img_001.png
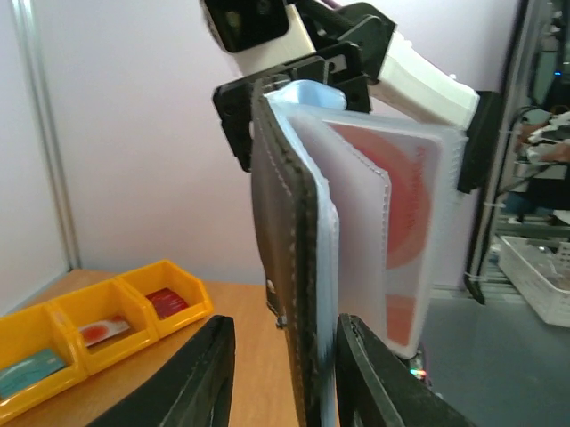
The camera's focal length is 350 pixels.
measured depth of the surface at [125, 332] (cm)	65
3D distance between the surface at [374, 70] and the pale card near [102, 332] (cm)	64
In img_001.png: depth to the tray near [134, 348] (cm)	59
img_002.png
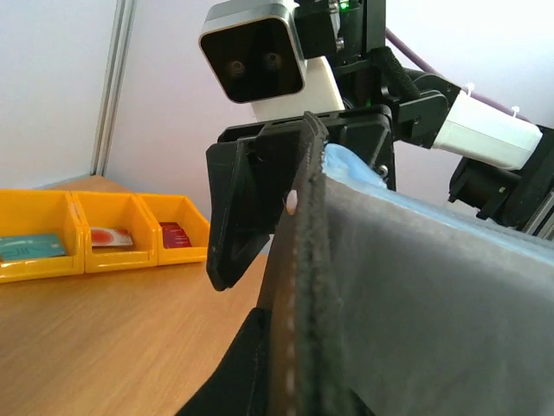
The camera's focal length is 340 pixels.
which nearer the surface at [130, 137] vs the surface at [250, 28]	surface at [250, 28]
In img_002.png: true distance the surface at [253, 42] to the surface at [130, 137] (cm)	83
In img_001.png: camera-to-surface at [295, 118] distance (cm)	11
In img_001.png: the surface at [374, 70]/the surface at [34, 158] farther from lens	surface at [34, 158]
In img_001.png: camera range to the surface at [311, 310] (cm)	8
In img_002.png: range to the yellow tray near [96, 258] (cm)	55
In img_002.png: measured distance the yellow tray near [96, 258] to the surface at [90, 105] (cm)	46
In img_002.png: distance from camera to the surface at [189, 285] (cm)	63
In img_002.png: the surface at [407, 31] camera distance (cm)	66
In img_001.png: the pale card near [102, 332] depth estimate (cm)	65
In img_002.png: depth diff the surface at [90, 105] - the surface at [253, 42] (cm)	67
